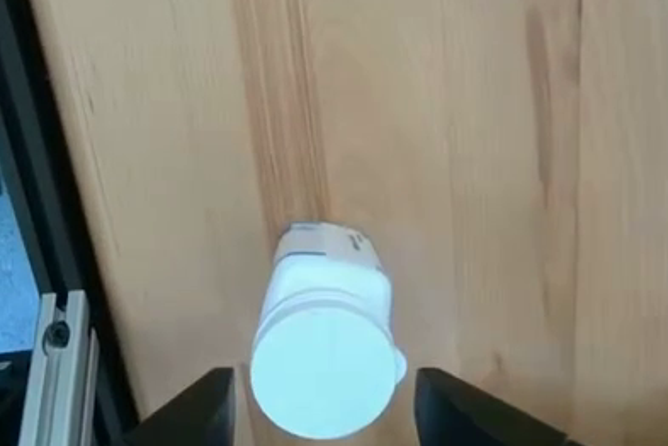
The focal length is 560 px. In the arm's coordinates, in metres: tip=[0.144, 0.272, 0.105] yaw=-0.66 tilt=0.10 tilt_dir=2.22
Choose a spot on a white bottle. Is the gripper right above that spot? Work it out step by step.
White bottle: pixel (322, 337)
Where the gripper would land: (338, 325)
Gap right in the image ≈ -0.004 m
Gap up in the image ≈ -0.003 m
Image right, in the arm's axes = (cos(yaw), sin(yaw)) = (cos(-0.66), sin(-0.66)) = (0.790, -0.613)
Image up, in the arm's axes = (-sin(yaw), cos(yaw)) = (0.613, 0.790)
Move = gap right · image right + gap up · image up = -0.004 · (0.790, -0.613) + (-0.003) · (0.613, 0.790) = (-0.005, 0.000) m
New position = tip + move = (0.144, 0.272) + (-0.005, 0.000) = (0.139, 0.272) m
Distance to move = √((-0.005)² + 0.000²) = 0.005 m
Lined up (within 0.02 m)? 0.005 < 0.02, so yes
